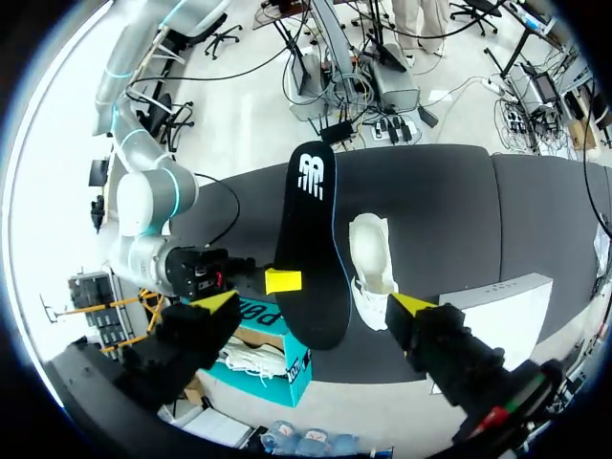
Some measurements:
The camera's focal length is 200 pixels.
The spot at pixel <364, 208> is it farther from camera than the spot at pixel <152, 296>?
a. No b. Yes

a. No

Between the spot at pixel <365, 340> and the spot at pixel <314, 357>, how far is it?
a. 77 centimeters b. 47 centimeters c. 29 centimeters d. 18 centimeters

d. 18 centimeters

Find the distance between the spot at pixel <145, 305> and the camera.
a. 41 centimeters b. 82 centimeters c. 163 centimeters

c. 163 centimeters

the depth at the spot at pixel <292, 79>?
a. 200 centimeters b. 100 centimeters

b. 100 centimeters

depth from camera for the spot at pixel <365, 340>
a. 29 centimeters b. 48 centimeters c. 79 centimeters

b. 48 centimeters

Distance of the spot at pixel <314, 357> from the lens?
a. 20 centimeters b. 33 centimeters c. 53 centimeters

c. 53 centimeters

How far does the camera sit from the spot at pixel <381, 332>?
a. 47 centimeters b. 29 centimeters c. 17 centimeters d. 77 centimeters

a. 47 centimeters

